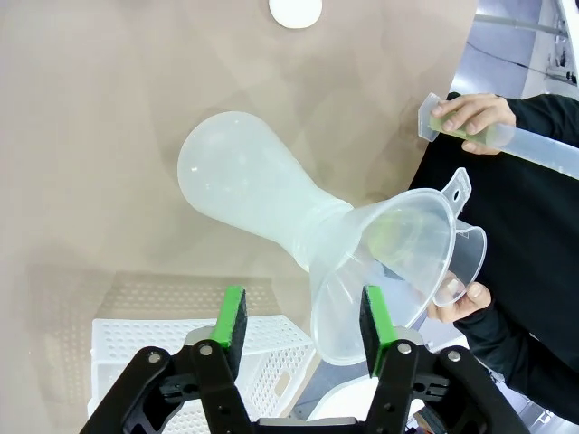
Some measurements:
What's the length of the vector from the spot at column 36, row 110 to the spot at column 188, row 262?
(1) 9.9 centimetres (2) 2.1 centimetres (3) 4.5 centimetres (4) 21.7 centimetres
(4) 21.7 centimetres

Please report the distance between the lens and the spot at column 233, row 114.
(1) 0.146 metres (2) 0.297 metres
(2) 0.297 metres

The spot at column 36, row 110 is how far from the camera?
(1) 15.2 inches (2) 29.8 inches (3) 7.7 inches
(3) 7.7 inches

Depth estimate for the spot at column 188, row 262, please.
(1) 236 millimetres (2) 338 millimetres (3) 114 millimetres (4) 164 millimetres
(2) 338 millimetres

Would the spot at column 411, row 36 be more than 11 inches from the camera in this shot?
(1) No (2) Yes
(2) Yes

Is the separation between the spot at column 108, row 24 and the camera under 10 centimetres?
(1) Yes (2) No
(2) No

